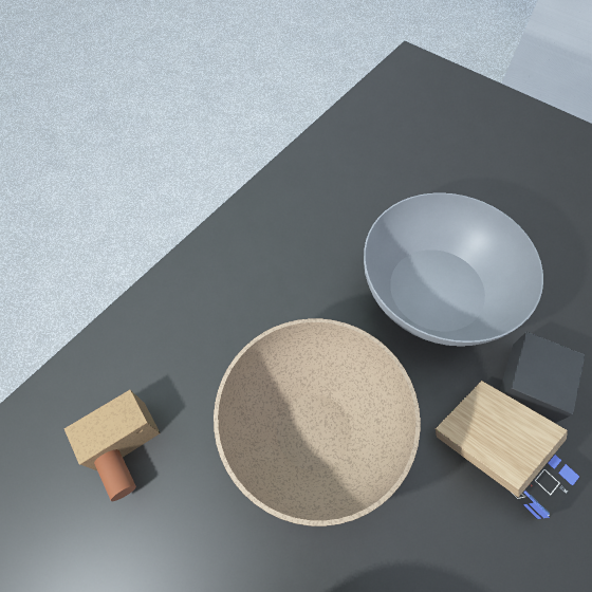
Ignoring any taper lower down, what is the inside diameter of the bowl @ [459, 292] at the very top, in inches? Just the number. 7.3
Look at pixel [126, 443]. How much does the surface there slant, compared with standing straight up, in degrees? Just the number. 0
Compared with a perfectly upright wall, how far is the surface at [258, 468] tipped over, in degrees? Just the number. 43
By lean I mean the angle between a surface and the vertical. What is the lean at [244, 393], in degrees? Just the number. 32
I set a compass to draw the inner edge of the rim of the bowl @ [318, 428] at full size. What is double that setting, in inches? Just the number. 6.7
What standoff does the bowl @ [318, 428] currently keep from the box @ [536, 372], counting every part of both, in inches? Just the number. 4.5
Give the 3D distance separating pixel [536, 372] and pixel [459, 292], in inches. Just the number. 4.9
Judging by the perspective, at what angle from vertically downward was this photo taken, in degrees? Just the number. 29
